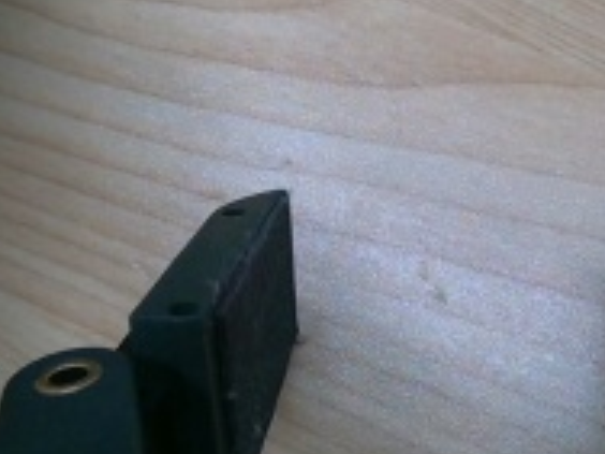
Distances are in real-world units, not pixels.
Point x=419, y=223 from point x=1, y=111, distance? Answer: 0.080 metres
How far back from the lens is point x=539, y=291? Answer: 0.105 metres
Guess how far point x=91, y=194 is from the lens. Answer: 0.125 metres
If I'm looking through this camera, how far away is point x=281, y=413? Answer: 0.102 metres
